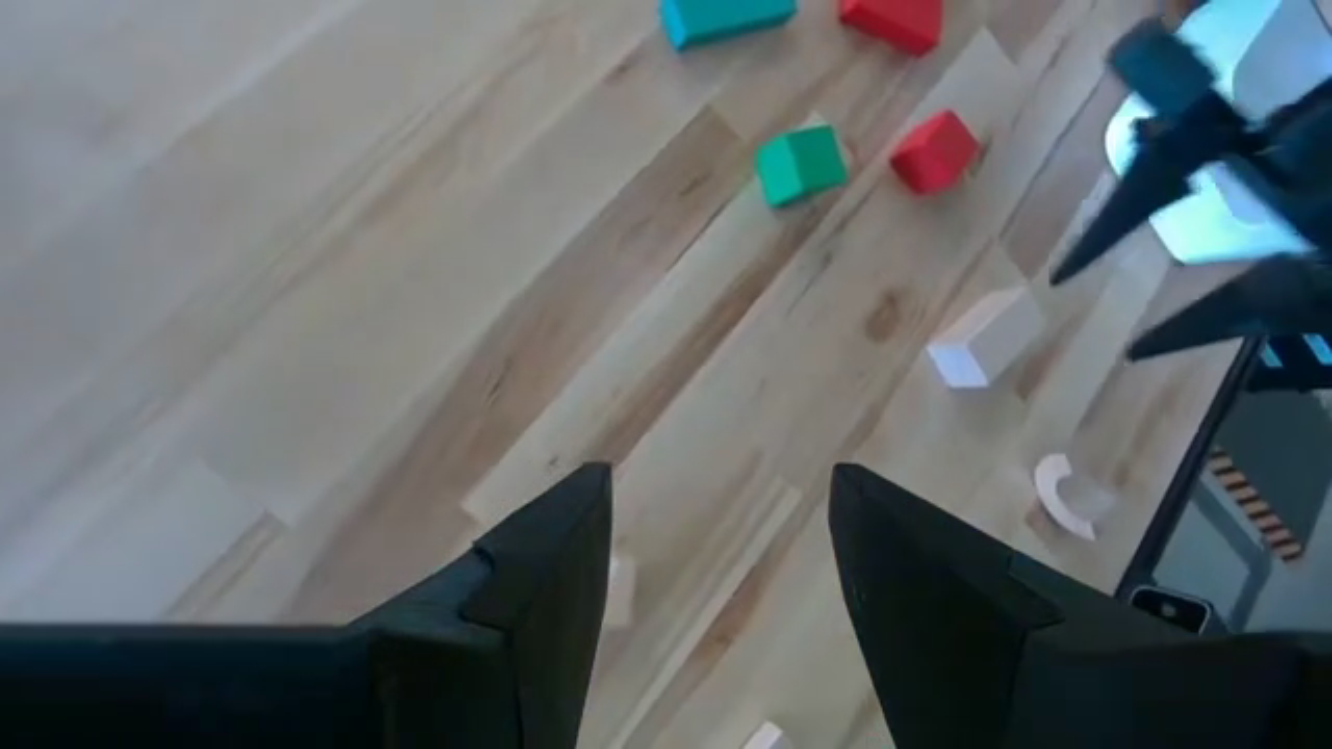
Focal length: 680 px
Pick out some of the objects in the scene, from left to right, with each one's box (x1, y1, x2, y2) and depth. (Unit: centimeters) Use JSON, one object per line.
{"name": "teal block", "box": [758, 125, 849, 208], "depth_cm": 33.4}
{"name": "red block", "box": [891, 110, 980, 196], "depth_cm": 37.0}
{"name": "white block", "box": [928, 287, 1045, 389], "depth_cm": 37.5}
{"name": "white arch block", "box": [1034, 454, 1113, 541], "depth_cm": 40.5}
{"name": "white block", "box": [1034, 454, 1097, 541], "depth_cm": 41.0}

